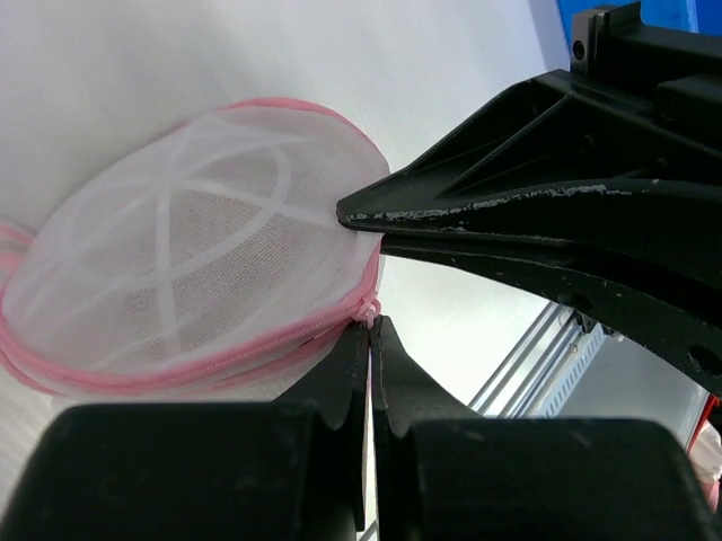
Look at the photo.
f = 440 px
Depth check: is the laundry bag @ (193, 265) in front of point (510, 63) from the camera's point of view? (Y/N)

Y

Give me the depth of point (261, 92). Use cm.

about 27.2 cm

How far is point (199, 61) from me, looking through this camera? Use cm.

about 24.7 cm

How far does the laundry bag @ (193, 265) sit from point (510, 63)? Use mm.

about 399 mm

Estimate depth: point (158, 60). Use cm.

about 23.4 cm

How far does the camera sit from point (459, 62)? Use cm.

about 38.7 cm

